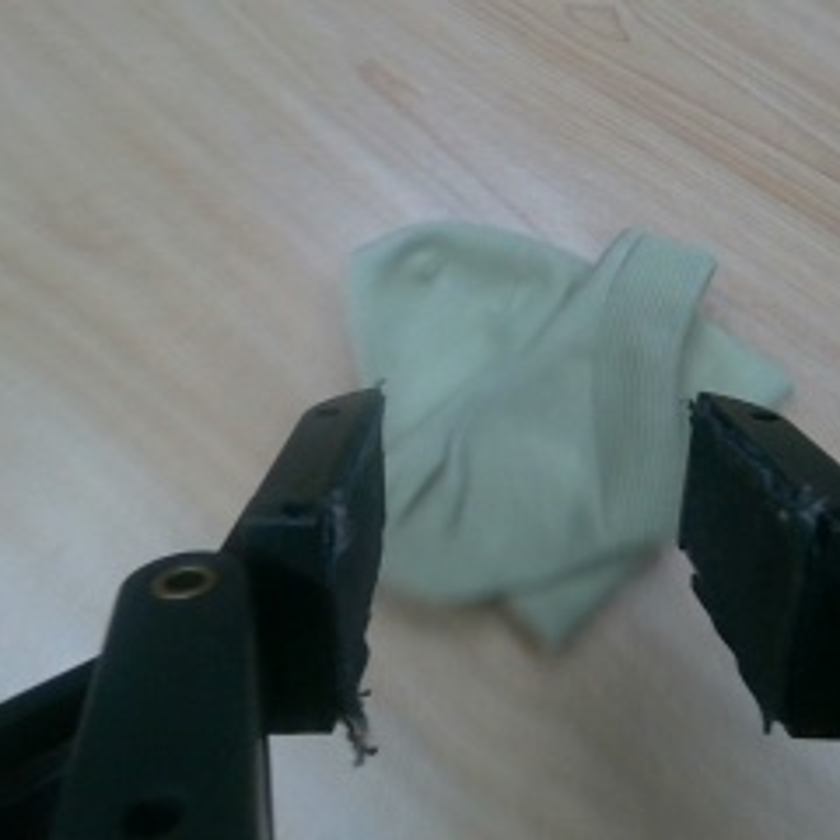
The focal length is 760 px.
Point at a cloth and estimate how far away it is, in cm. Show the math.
Position in the image: (540, 355)
Edge pixels: (568, 253), (568, 635)
Apparent size = 635 − 253 = 382 px
Physical size ≈ 8.6 cm
Distance from the camera = focal length × physical size ÷ apparent size = 760 × 8.6 ÷ 382 = 17.1 cm
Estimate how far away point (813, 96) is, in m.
0.21
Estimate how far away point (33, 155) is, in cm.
20.6
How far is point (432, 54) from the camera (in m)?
0.21
